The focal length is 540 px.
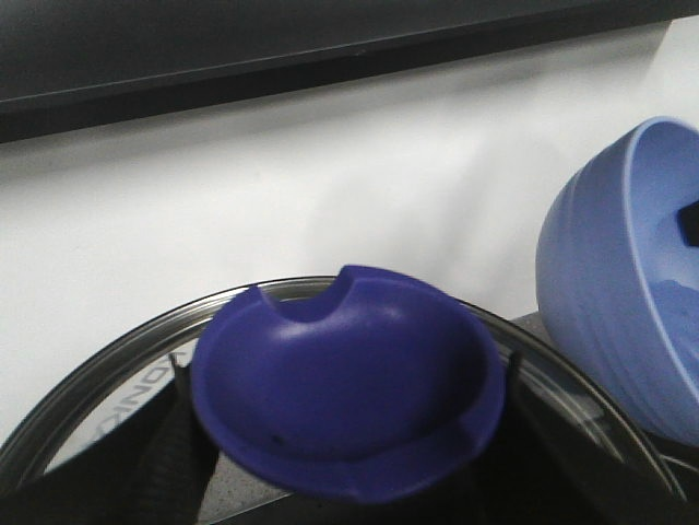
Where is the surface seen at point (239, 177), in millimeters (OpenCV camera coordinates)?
(-79, -45, 385)

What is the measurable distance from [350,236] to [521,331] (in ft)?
0.884

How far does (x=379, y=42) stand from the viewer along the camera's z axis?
0.303 metres

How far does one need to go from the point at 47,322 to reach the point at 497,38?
1.193ft

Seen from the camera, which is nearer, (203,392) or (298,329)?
(203,392)

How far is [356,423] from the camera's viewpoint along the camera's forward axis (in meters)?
0.106

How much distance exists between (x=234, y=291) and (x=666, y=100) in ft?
1.544

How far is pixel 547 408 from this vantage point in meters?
0.097

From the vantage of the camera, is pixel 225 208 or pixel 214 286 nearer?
pixel 225 208

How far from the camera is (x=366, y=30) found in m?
0.303

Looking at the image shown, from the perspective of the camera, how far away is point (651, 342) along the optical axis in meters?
0.219

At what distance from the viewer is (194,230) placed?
394mm

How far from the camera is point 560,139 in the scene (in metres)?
0.475

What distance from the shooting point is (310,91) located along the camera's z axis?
1.214 ft

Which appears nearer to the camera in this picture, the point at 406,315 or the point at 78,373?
the point at 406,315

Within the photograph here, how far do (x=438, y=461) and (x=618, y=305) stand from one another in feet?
0.550

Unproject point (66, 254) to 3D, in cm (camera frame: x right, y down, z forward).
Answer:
(-19.3, 0.9, 37.0)
